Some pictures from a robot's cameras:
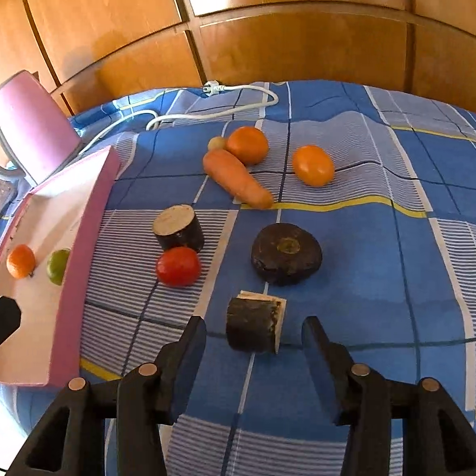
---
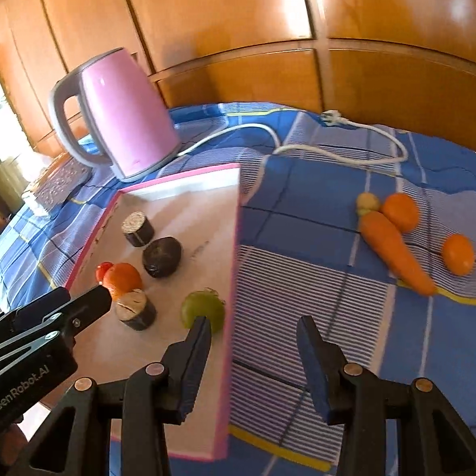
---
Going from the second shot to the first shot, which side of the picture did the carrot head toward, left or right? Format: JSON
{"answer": "left"}

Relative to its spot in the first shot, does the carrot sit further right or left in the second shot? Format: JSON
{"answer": "right"}

